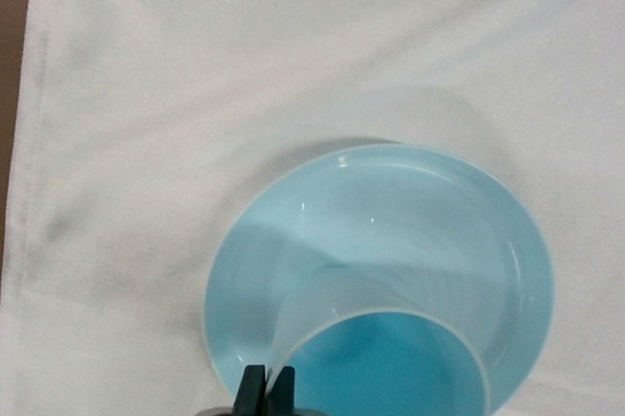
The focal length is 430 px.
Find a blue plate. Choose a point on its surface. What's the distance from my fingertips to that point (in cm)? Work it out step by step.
Where the fingertips would meet: at (268, 408), depth ≈ 16.4 cm
Blue plate: at (381, 228), depth ≈ 22.9 cm
Ahead = object depth - fingertip depth = 22.9 - 16.4 = 6.5 cm
Right of the fingertips ≈ 5.6 cm
Down from the fingertips ≈ -7.0 cm
Straight-line distance = sqrt(ahead^2 + right^2 + down^2) = sqrt(6.5^2 + 5.6^2 + (-7.0)^2) = 11.1 cm
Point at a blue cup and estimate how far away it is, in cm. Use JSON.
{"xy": [393, 386], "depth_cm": 21.2}
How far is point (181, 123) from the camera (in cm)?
21.4
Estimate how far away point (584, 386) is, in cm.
26.9
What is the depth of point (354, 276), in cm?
22.3
